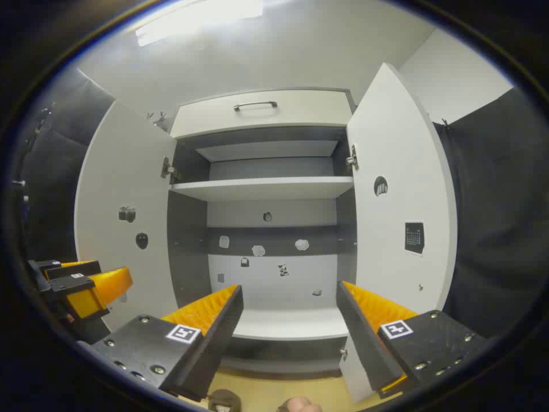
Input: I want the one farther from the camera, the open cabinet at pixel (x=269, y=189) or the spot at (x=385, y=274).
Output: the open cabinet at pixel (x=269, y=189)
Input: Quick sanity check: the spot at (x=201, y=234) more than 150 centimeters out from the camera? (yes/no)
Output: no
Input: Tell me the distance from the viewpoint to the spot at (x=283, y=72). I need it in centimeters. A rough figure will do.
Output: roughly 132 centimeters
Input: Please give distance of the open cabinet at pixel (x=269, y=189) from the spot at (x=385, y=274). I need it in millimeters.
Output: roughly 338 millimeters
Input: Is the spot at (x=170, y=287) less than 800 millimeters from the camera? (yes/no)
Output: yes
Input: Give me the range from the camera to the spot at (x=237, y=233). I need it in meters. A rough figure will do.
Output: roughly 0.66 meters
